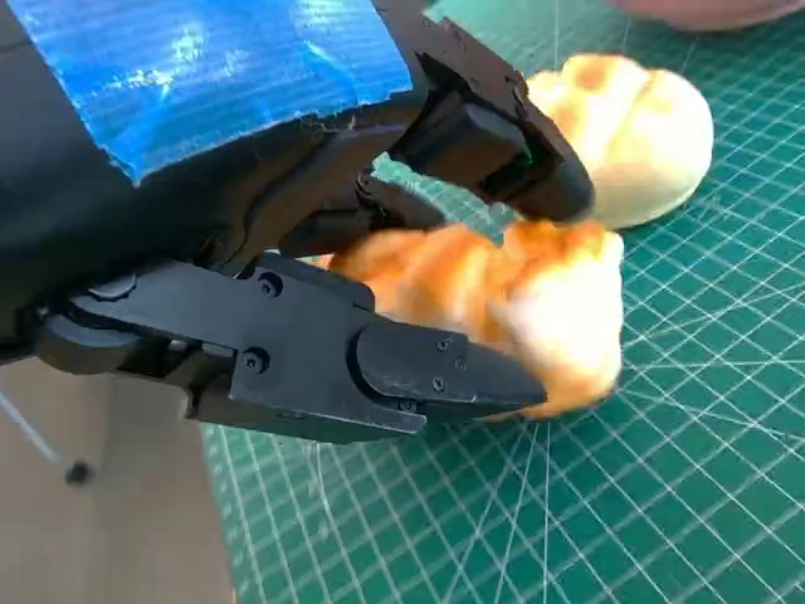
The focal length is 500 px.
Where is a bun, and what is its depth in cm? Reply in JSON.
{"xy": [635, 137], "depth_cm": 17.0}
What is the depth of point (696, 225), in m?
0.178
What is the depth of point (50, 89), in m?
0.052
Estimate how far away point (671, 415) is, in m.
0.143
